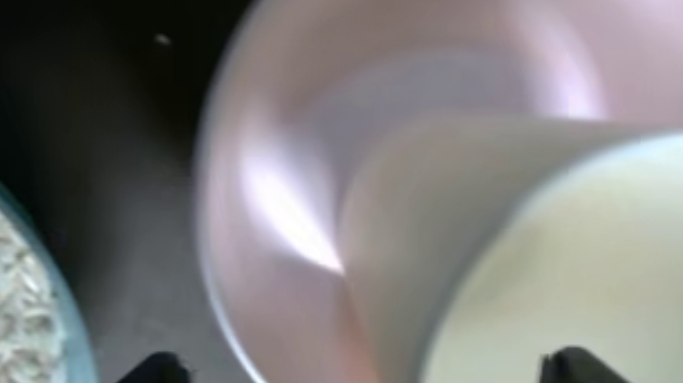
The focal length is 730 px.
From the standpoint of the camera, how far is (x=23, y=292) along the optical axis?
0.498 ft

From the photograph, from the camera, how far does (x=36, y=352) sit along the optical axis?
151 mm

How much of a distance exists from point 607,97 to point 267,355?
10.3 cm

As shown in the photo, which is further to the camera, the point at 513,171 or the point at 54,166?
the point at 54,166

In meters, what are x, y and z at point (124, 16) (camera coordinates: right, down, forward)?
(-0.048, -0.038, 0.158)

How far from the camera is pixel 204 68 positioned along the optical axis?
0.16m

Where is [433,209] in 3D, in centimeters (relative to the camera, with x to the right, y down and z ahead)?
(1.5, 0.3, 11.7)

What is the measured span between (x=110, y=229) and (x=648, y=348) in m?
0.12

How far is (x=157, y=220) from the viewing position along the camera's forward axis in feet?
0.56

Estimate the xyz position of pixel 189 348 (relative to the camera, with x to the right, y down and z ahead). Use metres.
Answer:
(-0.036, 0.037, 0.178)

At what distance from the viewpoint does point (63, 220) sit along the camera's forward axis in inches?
6.41

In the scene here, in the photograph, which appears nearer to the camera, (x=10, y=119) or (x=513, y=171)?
(x=513, y=171)

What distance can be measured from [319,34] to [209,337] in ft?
0.25

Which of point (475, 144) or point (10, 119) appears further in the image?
point (10, 119)

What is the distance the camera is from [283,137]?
0.16 metres

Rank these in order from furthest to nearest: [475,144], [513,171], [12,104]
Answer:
1. [12,104]
2. [475,144]
3. [513,171]

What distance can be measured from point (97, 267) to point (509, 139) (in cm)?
9.8

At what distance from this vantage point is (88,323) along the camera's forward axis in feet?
0.56

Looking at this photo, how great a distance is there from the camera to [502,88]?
0.579ft

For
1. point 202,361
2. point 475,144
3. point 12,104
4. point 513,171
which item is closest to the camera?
point 513,171

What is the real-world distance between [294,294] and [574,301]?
0.06 meters

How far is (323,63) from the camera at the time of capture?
0.532 ft

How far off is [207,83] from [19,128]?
41mm
